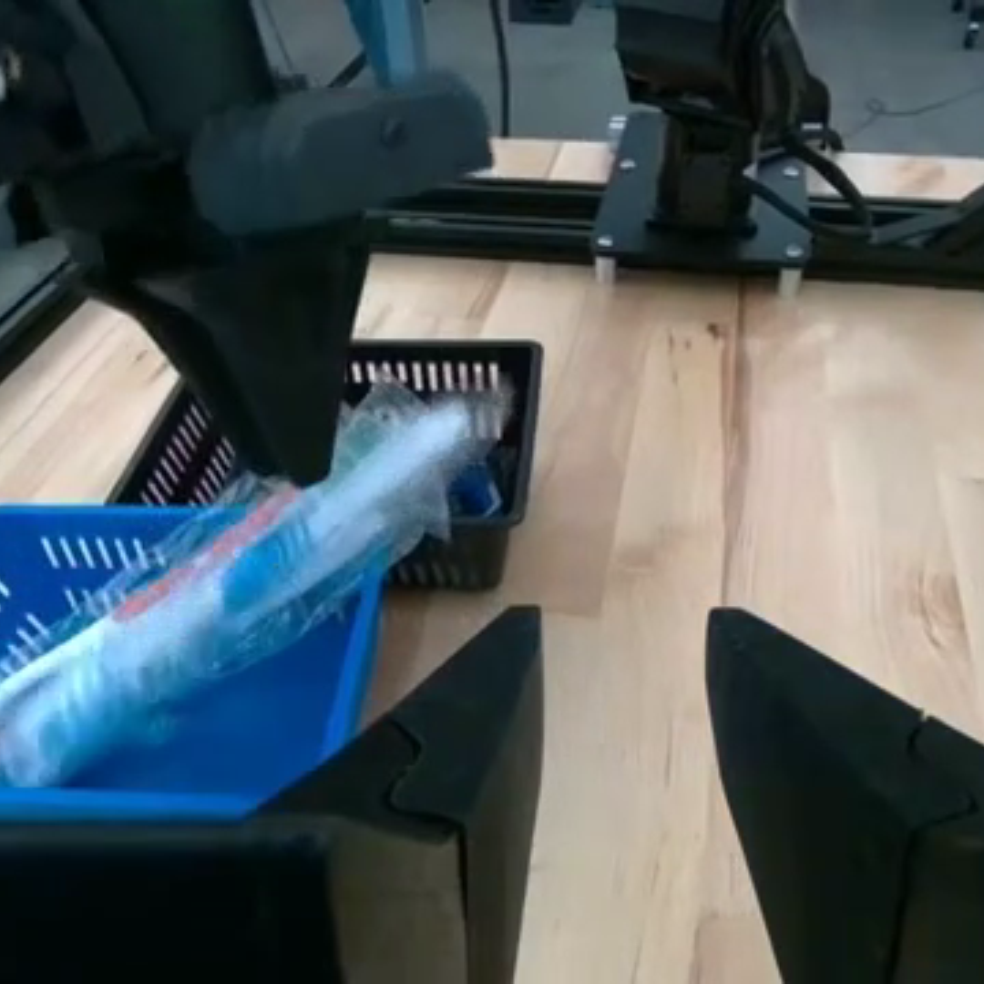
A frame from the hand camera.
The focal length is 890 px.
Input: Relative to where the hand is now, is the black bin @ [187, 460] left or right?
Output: Left, no doubt.
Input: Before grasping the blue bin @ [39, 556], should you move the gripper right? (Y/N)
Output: N.
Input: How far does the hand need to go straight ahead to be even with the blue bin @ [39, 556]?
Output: The blue bin @ [39, 556]: 19.6 centimetres.
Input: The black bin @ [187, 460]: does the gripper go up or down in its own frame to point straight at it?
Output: The gripper should go down.
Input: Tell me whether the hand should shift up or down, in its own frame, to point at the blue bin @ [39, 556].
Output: It's down in the gripper's frame.
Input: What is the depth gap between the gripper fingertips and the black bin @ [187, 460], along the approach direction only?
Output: Still 25.3 centimetres.
